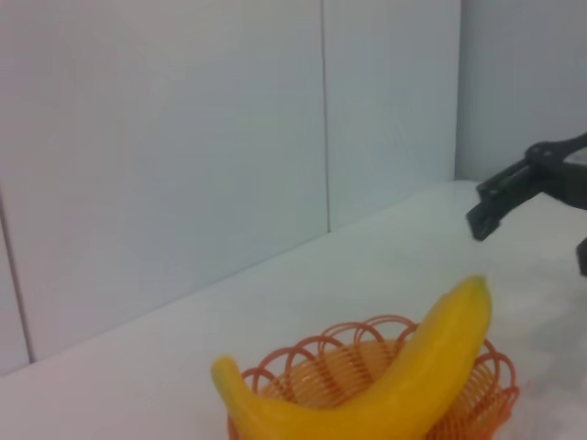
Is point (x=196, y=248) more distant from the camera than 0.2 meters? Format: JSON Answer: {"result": true}
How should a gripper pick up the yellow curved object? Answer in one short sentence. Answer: Grip it gently around its middle and lift it straight up so it doesn't catch on the basket's rim.
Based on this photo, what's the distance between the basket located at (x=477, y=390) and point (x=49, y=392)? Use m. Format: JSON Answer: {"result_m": 0.296}
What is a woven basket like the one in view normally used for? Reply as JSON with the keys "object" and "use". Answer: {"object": "woven basket", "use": "holding or carrying items such as fruit or bread"}
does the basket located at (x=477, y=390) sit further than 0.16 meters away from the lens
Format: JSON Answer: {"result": true}
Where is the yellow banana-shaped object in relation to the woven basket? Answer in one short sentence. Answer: The yellow banana-shaped object is resting in the woven basket.
